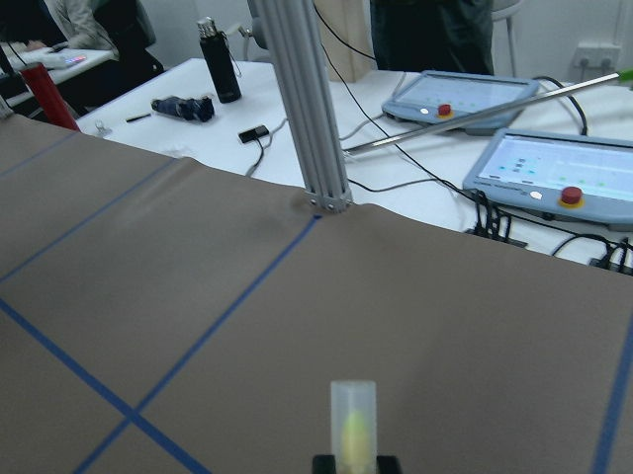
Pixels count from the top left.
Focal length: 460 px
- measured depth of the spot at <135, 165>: 87.1 cm
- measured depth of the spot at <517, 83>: 102.4 cm
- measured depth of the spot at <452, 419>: 39.6 cm
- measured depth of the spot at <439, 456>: 37.3 cm
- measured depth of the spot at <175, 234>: 68.1 cm
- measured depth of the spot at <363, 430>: 15.1 cm
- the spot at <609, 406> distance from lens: 37.7 cm
